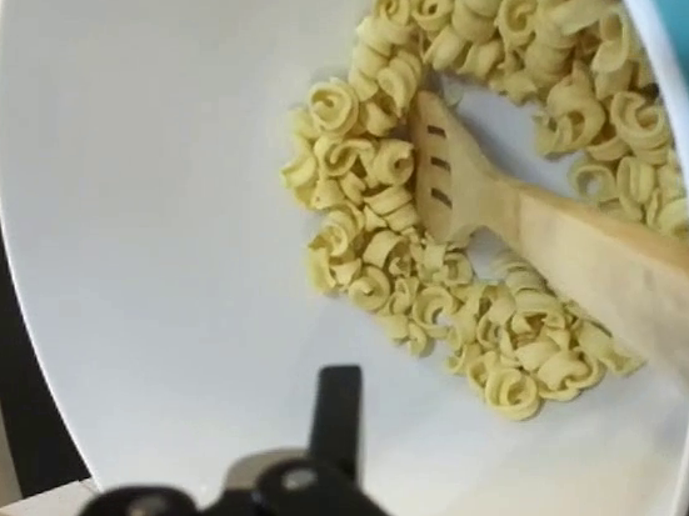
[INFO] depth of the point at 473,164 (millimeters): 324
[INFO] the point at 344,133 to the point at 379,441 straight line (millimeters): 138
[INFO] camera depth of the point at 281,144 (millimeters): 407
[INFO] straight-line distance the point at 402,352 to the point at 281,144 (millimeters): 108
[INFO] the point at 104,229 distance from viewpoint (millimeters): 380
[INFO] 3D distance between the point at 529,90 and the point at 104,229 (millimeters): 179
